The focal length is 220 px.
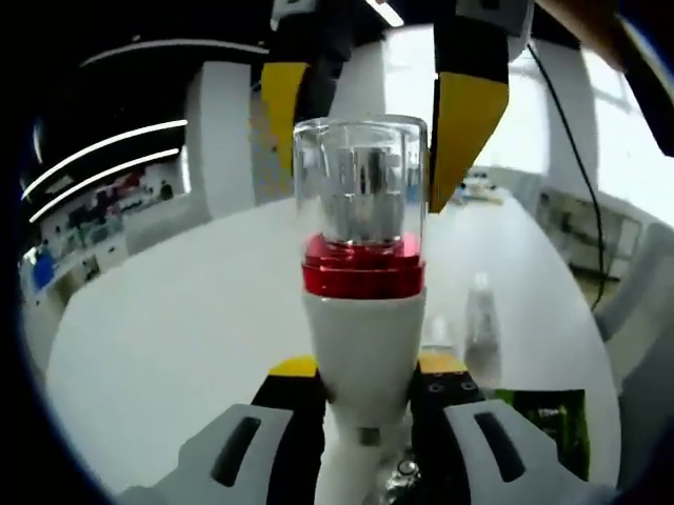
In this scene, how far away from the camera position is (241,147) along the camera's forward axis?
213.3 centimetres

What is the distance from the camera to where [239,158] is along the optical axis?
2164mm

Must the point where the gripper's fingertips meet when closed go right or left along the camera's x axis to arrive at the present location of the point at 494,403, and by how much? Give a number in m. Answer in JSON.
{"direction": "right", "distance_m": 0.049}

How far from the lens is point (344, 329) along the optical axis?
0.066 metres

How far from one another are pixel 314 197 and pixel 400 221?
2.6cm

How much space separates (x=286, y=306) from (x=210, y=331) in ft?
0.332

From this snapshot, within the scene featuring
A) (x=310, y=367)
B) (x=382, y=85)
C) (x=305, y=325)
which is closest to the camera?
(x=310, y=367)

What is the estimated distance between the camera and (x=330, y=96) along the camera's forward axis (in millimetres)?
69

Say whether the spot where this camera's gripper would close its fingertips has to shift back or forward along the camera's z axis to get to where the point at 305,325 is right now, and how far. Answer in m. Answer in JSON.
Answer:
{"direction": "forward", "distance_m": 0.098}

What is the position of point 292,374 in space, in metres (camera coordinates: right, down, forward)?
(-0.028, 0.049, 0.083)

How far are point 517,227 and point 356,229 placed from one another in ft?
2.016

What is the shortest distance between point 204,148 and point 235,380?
253.8 cm

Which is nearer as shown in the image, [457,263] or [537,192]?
[457,263]

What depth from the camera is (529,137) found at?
1361mm

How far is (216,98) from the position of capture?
5.200ft

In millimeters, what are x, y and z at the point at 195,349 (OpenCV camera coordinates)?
(-174, 97, 178)

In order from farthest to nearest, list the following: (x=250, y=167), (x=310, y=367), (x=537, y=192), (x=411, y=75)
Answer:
(x=250, y=167) > (x=411, y=75) > (x=537, y=192) > (x=310, y=367)

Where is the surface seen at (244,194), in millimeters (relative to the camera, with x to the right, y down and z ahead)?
(-1372, -791, 2387)

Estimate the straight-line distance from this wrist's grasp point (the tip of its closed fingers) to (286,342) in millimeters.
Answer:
104

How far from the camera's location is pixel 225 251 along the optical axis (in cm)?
44.0

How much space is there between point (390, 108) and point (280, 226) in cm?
205.7

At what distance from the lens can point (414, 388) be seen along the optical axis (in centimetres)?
8.3

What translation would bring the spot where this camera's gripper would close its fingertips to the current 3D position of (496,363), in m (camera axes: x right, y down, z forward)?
(0.122, 0.040, 0.027)

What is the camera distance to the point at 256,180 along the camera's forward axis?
2.928 metres

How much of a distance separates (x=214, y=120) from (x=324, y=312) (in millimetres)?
2705

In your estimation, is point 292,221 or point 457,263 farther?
point 292,221
